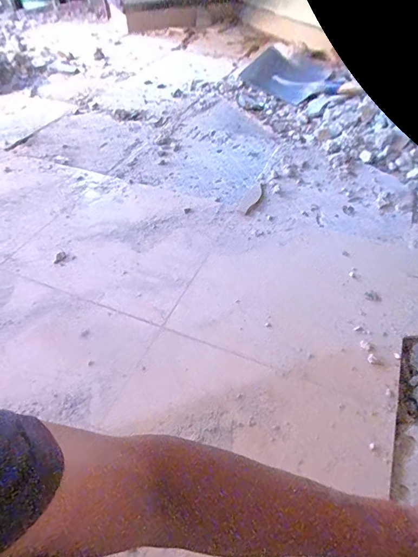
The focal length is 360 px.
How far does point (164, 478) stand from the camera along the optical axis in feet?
0.935

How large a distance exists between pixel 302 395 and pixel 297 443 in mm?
72

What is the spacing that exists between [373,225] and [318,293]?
0.926ft

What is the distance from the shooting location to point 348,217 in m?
0.859

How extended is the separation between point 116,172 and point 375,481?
2.993ft

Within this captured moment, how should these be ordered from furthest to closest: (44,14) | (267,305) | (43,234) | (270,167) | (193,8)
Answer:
(44,14) → (193,8) → (270,167) → (43,234) → (267,305)

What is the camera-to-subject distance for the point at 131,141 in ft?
3.689

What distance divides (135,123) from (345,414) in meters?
1.089

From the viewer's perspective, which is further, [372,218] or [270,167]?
[270,167]

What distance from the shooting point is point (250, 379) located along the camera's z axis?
56.8 cm

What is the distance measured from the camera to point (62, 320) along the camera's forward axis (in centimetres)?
65.2

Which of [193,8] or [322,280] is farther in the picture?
[193,8]

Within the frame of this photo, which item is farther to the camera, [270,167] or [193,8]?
[193,8]

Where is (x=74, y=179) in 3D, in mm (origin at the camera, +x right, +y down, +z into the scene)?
(-374, -276, 998)

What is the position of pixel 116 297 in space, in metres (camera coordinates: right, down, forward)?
(-0.178, 0.036, 0.691)

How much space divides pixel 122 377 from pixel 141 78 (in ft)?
4.576

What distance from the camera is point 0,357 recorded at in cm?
61.1

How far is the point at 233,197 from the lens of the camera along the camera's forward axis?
0.915 m

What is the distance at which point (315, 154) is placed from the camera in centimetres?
104.7

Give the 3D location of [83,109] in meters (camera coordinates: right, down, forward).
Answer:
(-0.456, -0.615, 1.306)

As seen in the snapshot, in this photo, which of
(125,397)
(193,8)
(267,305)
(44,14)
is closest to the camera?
(125,397)

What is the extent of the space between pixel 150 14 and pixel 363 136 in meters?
1.426

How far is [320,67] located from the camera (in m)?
1.373
